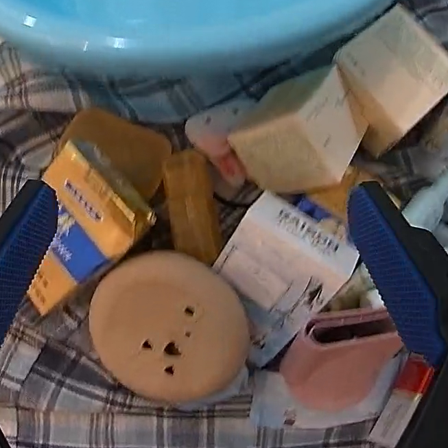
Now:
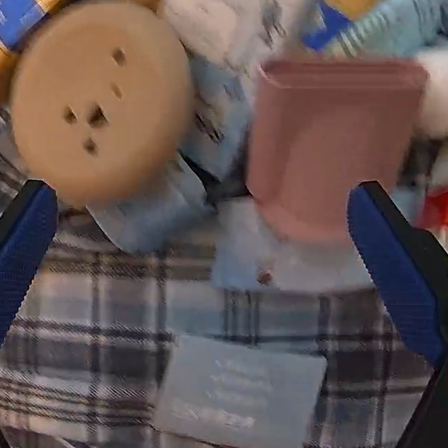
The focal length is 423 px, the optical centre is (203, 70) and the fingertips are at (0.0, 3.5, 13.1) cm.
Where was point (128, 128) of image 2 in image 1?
[199, 361]
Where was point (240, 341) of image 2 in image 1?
out of view
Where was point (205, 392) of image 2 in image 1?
out of view
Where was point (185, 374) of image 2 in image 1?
out of view
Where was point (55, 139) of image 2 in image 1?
[135, 360]
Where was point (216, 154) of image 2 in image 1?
[259, 353]
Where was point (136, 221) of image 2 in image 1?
[197, 402]
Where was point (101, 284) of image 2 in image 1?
[164, 423]
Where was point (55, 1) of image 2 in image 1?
[121, 253]
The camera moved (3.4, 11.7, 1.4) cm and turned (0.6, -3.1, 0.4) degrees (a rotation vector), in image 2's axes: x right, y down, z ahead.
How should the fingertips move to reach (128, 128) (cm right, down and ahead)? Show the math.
In image 1: (199, 361)
Lens distortion: too large to triangulate
Depth: about 14.7 cm
Right of the camera = (x - centre x) * depth / focal length = (128 - 203) * 14.7 / 423 = -2.6 cm
Down from the camera = (y - centre y) * depth / focal length = (128 - 70) * 14.7 / 423 = 2.0 cm
From the fingertips = (right, down, depth) - fingertips = (-2.6, 2.0, 14.7) - (0.0, 3.5, 13.1) = (-2.6, -1.5, 1.6) cm
Would the fingertips close on that exact spot? no
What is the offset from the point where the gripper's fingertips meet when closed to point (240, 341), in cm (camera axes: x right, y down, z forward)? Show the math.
In image 1: out of view, so can't triangulate
Depth: about 15.7 cm
Right of the camera: about 1.6 cm
Down from the camera: about 11.9 cm
From the fingertips = (right, down, depth) - fingertips = (1.6, 11.9, 15.7) - (0.0, 3.5, 13.1) = (1.6, 8.4, 2.6) cm
Would the fingertips close on that exact spot? no
